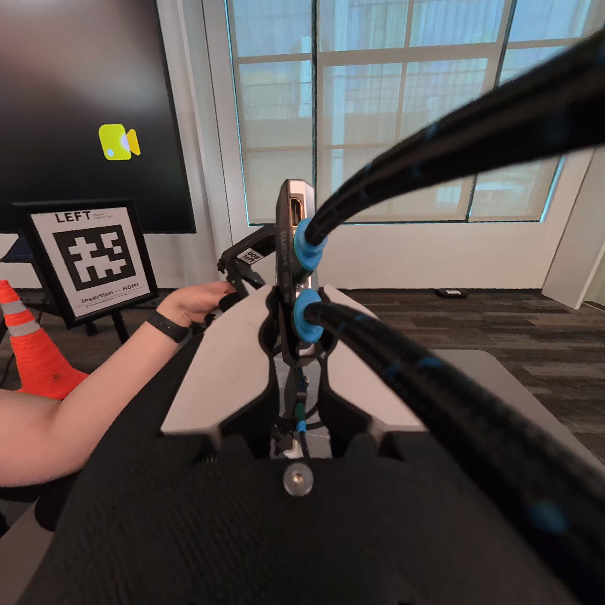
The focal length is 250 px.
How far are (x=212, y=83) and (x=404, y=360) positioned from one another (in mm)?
3005

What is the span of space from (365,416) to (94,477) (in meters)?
0.062

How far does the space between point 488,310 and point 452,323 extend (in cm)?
53.3

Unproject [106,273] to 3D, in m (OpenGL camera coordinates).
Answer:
(-0.549, 0.080, -0.712)

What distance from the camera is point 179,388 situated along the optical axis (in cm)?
7.3

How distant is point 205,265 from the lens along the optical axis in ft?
8.666

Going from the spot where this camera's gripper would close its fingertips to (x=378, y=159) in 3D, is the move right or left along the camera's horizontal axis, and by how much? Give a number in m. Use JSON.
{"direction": "right", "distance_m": 0.017}

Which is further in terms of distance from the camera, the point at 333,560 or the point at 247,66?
the point at 247,66

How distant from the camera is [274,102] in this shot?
2306 mm

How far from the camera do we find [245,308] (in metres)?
0.108

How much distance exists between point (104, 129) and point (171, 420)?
154.2 cm

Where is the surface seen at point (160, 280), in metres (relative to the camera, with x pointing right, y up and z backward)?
(-1.589, 0.249, -2.847)

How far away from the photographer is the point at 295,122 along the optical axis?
7.735 ft

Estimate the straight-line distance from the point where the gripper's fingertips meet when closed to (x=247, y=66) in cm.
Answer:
295.9

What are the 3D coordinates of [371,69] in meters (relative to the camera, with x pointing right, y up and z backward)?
(0.591, 2.000, -2.178)

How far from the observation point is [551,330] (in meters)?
2.068

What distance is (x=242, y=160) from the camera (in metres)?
2.503

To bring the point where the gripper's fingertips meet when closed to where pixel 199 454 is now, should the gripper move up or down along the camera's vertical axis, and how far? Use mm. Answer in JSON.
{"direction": "down", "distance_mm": 43}

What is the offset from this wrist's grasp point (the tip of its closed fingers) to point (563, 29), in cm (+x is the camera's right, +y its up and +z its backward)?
(206.7, 215.6, -186.4)

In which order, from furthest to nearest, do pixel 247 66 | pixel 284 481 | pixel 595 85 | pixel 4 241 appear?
pixel 4 241, pixel 247 66, pixel 284 481, pixel 595 85

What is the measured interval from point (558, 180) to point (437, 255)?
3.891 ft

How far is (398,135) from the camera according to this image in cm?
235.2

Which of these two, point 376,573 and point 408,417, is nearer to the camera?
point 376,573

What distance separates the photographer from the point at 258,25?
2.110m

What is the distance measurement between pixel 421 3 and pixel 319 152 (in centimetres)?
126.9

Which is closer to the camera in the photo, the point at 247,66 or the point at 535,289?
the point at 247,66

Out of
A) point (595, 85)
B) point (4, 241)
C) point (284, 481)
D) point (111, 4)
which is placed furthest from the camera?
point (4, 241)
